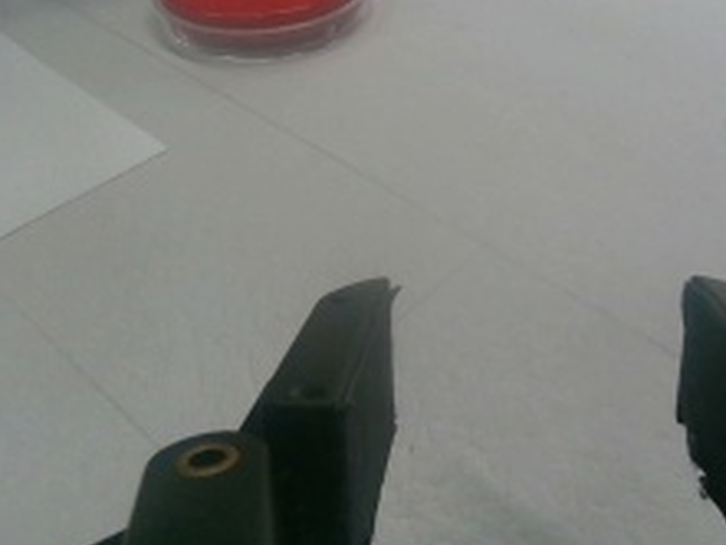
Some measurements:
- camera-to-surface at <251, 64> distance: 10.2 inches
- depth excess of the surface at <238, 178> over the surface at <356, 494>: 5.6 inches
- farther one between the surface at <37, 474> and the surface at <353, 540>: the surface at <37, 474>
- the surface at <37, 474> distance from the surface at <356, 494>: 4.1 inches
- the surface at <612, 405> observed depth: 5.9 inches
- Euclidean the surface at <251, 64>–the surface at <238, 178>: 2.5 inches
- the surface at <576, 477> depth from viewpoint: 5.5 inches
